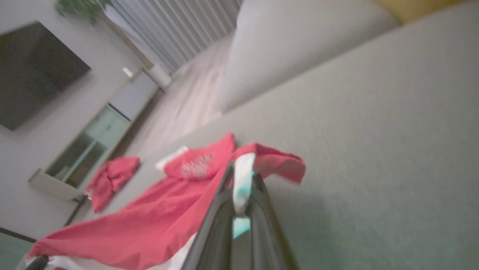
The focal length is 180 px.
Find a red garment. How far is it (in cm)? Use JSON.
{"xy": [115, 173], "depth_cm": 55.9}
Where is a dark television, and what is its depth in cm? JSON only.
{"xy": [40, 66], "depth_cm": 188.1}
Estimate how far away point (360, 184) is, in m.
0.187
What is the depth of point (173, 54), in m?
3.693
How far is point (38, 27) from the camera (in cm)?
195.7
